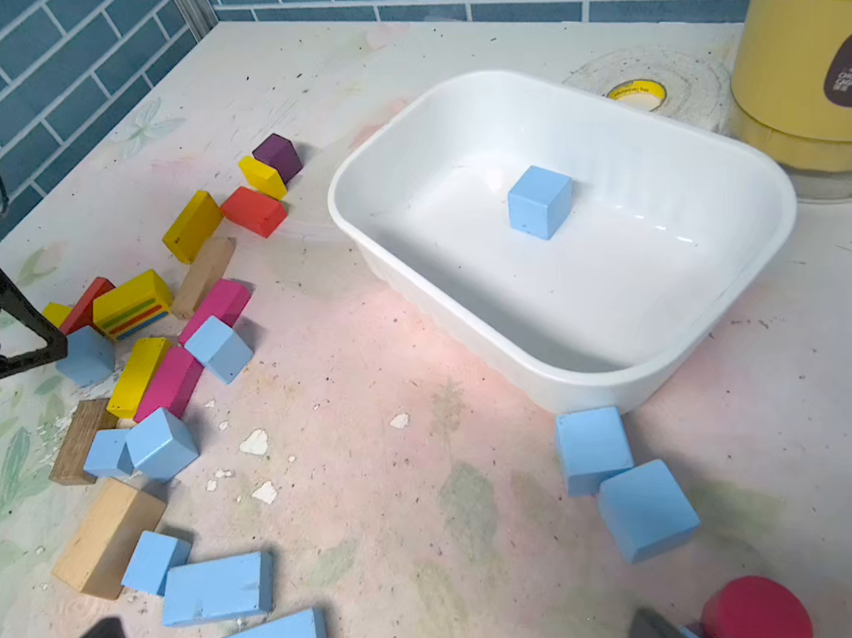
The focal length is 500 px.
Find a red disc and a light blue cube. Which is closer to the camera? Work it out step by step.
Red disc: pixel (756, 620), depth ≈ 19.1 cm
Light blue cube: pixel (538, 202), depth ≈ 33.1 cm
Compare the depths: 19.1 < 33.1
Closer: red disc
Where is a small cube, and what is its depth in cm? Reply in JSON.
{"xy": [652, 521], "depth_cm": 21.9}
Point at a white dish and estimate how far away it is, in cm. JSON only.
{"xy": [588, 310], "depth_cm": 31.3}
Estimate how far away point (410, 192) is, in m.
0.403
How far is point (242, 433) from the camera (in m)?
0.350
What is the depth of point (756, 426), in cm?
25.3
